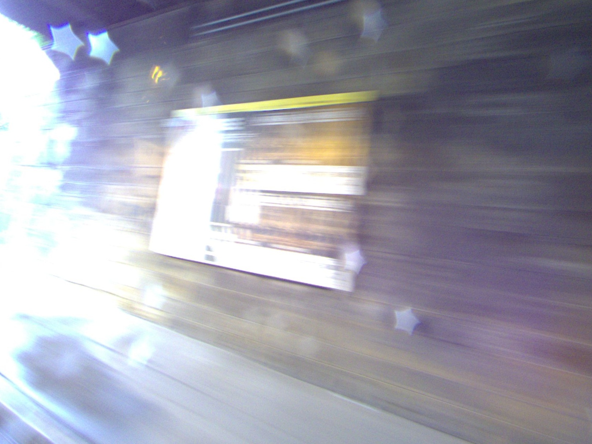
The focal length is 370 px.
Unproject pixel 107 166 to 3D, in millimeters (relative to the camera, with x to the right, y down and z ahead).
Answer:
(-2798, -794, 5291)

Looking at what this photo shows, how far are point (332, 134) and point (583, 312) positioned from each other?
2283mm

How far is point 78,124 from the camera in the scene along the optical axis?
19.0 feet

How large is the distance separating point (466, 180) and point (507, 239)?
517 mm

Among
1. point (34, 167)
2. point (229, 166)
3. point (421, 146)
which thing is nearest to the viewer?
point (421, 146)

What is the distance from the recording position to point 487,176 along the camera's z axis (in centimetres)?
291

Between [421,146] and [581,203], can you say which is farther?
[421,146]

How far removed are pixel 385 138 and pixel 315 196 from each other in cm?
81

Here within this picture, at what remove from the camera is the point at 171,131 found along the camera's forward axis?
15.3ft

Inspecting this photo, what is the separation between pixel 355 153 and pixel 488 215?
1.20 metres

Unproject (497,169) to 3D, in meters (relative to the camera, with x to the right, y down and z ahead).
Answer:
(1.51, -0.38, 2.85)

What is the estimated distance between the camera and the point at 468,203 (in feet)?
9.57

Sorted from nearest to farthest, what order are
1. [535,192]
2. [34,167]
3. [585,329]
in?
[585,329]
[535,192]
[34,167]

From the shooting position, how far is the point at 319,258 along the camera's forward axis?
3451 millimetres

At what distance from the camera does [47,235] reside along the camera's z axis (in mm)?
5797

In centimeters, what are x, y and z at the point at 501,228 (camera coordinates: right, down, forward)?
(153, 5, 281)

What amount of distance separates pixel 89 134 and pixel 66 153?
64cm

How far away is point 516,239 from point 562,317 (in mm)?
574

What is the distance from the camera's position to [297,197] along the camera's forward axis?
364 cm

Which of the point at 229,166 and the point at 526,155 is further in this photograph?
the point at 229,166

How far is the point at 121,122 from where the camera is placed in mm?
5230

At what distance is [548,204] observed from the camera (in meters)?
2.69

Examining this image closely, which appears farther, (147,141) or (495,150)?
(147,141)
